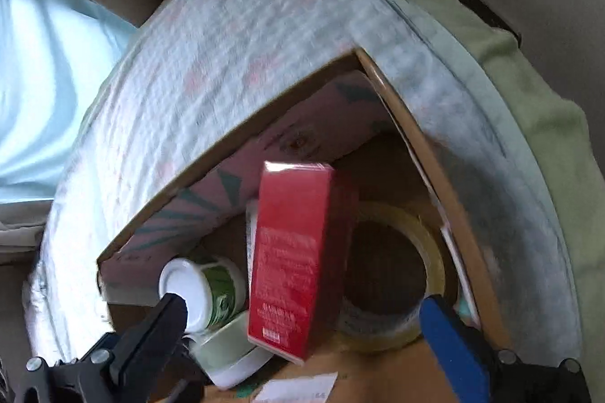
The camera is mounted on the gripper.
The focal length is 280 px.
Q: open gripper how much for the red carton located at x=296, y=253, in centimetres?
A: 5.2 cm.
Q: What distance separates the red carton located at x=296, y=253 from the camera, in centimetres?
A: 13.3 cm.
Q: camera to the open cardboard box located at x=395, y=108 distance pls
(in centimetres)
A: 9.4 cm.
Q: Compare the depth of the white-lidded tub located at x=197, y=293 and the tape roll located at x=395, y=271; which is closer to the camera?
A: The tape roll.
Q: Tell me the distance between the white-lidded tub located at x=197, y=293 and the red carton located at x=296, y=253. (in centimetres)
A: 12.5 cm.
